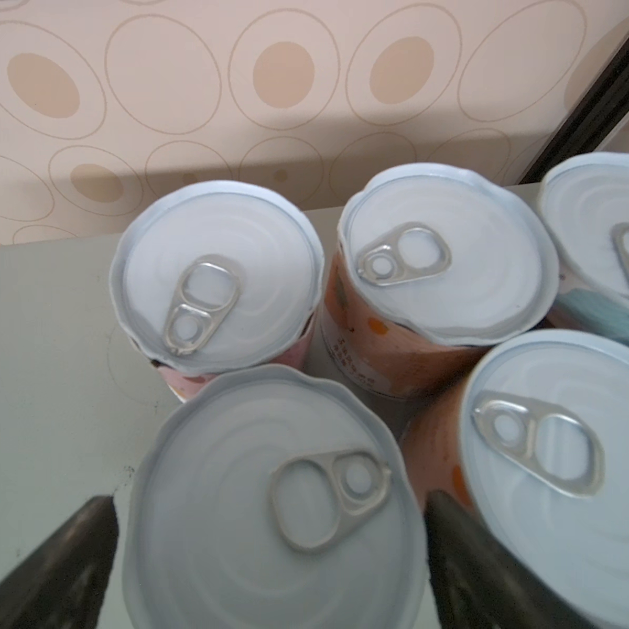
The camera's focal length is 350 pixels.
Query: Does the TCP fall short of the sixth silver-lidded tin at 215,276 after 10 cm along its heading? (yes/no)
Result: no
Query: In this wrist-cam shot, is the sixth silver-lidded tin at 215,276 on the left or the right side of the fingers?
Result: left
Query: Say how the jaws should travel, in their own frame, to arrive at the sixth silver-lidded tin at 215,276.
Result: left: 1.7 cm, up: 4.2 cm, forward: 5.2 cm
